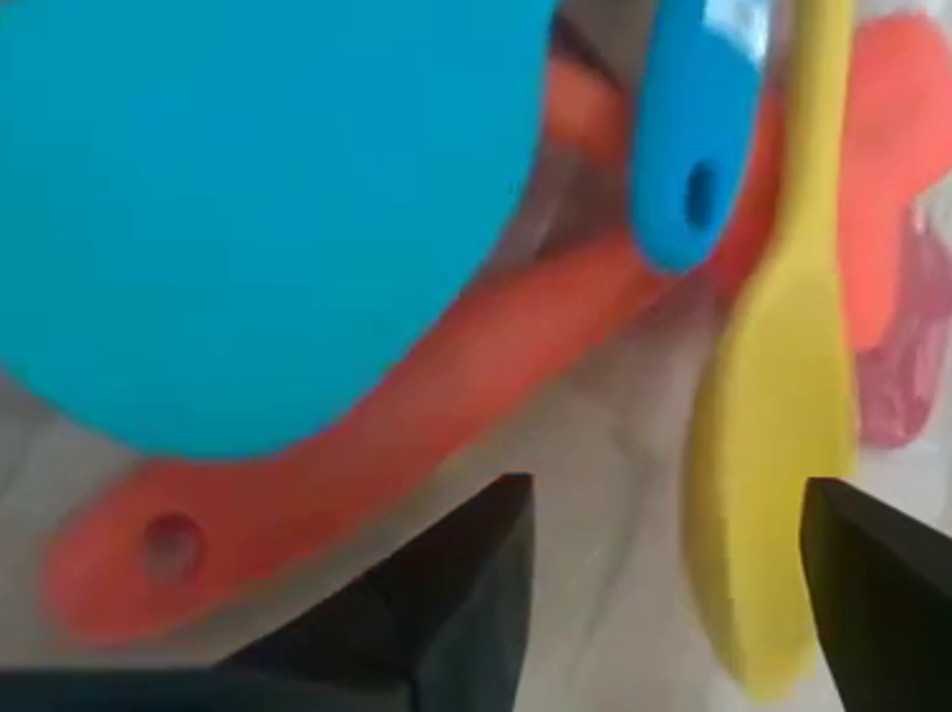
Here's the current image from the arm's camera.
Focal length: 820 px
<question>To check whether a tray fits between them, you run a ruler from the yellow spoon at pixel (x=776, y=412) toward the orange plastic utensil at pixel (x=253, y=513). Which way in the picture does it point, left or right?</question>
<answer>left</answer>
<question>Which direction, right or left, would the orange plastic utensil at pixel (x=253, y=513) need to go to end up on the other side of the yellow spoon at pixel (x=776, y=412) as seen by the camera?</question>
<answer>right</answer>
